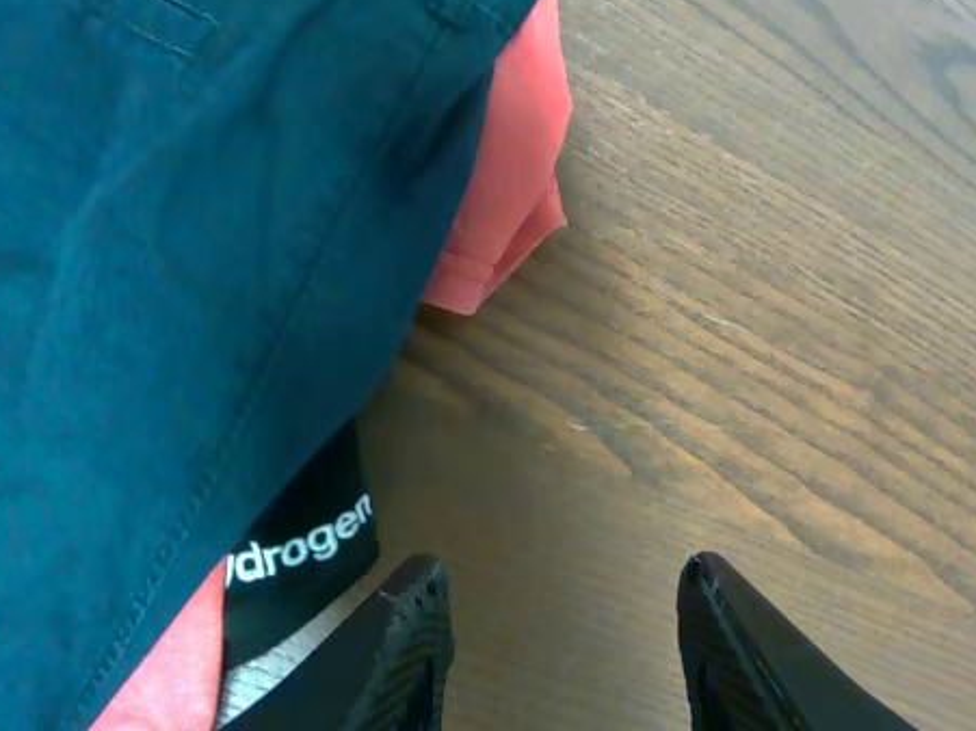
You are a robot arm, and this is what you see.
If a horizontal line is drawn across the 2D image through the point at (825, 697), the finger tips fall above it.
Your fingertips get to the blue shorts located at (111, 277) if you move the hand 10.6 centimetres left, 1.5 centimetres up and 8.1 centimetres forward.
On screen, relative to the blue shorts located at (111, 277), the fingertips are lower.
